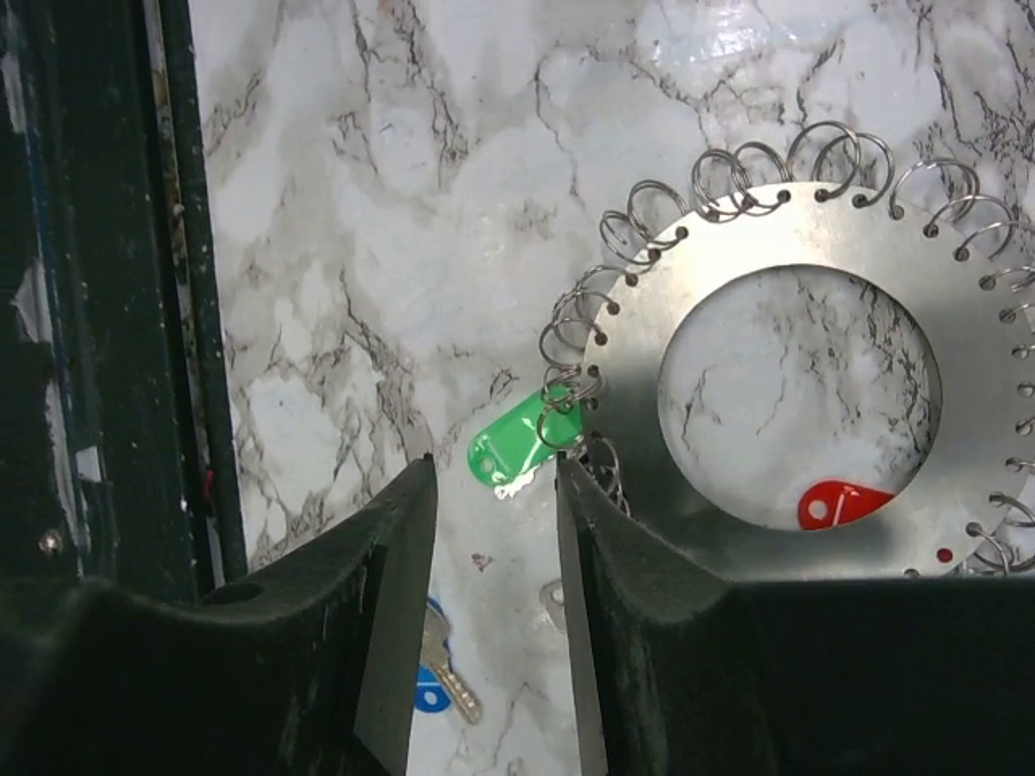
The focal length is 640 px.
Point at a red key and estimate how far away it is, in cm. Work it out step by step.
Location: (841, 506)
Opposite edges: (798, 509), (888, 493)
Span in the image = √((888 - 798)² + (509 - 493)²) = 91 px
Real span ≈ 2.9 cm
Depth = focal length × real span / span in the image = 640 × 2.9 / 91 = 20.4 cm
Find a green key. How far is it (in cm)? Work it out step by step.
Location: (521, 445)
Opposite edges: (470, 471), (578, 402)
Span in the image = √((578 - 470)² + (471 - 402)²) = 128 px
Real span ≈ 4.9 cm
Depth = focal length × real span / span in the image = 640 × 4.9 / 128 = 24.5 cm
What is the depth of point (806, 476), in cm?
21.3
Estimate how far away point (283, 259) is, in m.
0.26
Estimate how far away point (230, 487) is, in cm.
27.9
